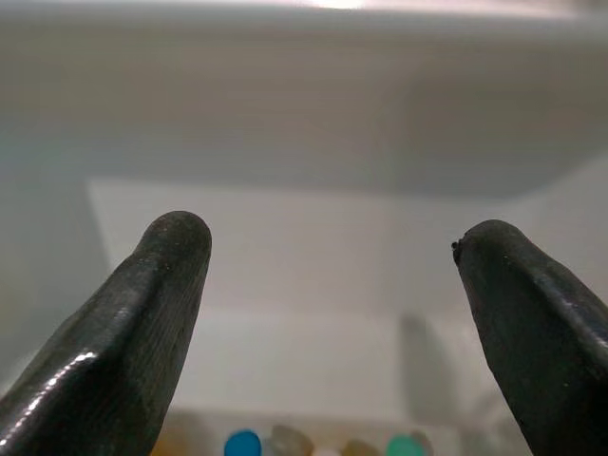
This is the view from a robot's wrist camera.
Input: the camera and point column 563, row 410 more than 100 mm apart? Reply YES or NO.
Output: NO.
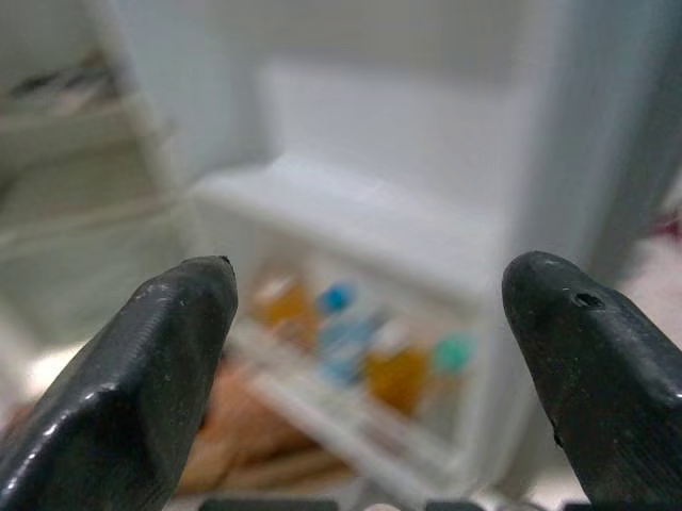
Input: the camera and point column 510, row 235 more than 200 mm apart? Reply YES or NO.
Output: YES.
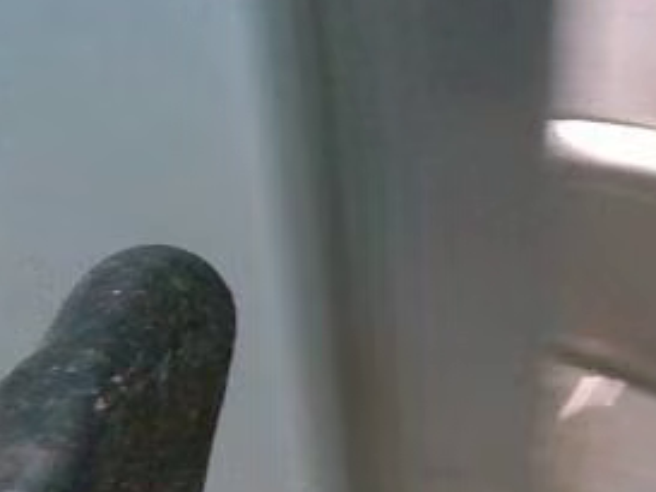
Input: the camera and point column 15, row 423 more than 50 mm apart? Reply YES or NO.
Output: YES.
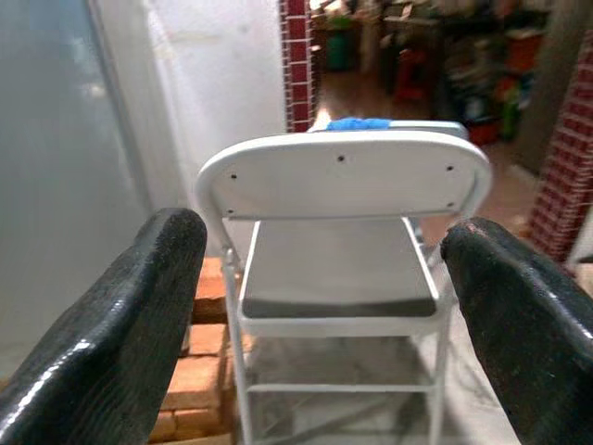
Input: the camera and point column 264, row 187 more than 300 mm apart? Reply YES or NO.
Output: YES.
